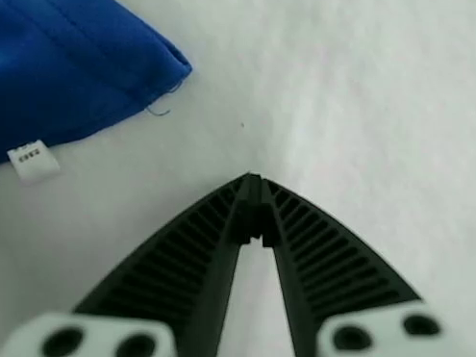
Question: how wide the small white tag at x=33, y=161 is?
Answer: 1.4 centimeters

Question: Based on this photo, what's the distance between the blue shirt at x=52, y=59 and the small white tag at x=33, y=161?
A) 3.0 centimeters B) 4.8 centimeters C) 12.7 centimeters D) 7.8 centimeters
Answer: B)

